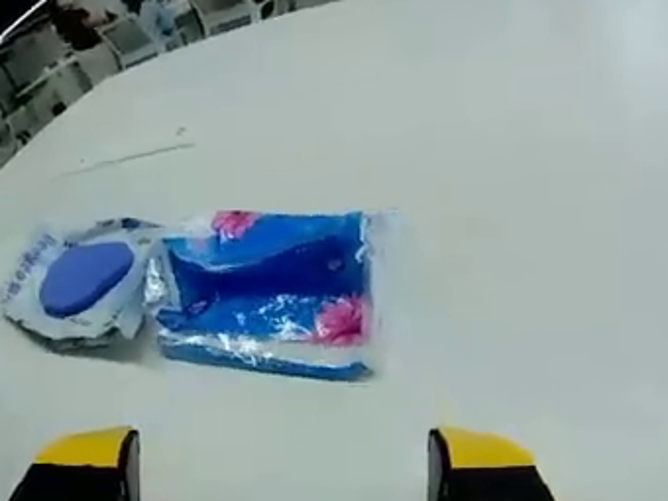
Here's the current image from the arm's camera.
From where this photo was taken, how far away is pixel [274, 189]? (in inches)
about 12.4 in
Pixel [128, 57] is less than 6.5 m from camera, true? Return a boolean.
true
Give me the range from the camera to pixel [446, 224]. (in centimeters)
about 23.8 cm
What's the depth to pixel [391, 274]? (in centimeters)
about 22.3 cm
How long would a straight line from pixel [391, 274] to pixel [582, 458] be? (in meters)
about 0.137 m
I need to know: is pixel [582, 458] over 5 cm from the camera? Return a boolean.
true
